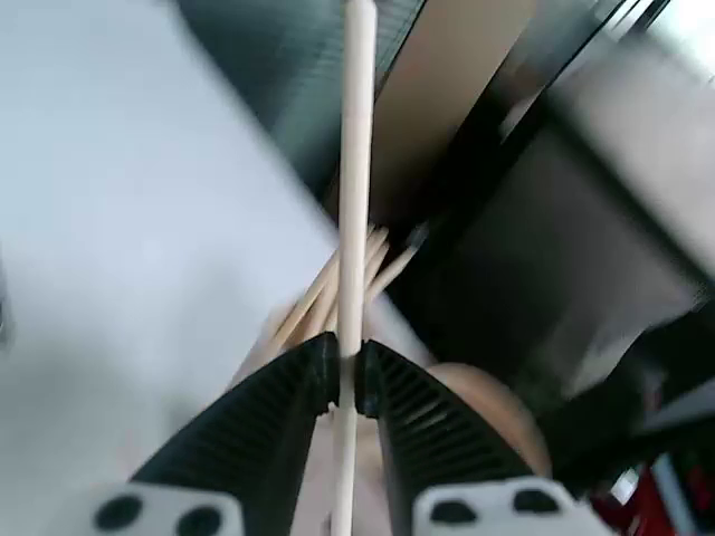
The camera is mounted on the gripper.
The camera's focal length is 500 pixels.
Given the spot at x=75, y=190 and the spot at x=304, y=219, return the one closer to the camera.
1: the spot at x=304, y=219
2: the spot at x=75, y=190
2
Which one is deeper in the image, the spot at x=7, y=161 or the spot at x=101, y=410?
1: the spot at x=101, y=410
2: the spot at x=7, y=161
2
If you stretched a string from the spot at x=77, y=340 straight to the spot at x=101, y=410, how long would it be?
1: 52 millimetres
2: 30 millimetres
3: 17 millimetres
1
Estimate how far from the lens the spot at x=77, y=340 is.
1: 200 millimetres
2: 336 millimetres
2
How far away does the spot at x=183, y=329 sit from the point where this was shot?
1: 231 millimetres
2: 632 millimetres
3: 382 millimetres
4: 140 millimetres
3
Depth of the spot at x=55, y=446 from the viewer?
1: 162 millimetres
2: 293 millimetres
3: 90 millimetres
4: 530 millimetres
2
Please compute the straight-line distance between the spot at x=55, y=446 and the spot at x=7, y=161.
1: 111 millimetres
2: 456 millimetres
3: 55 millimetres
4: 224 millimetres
4
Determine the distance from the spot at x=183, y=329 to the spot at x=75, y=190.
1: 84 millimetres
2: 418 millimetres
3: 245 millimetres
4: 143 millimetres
4
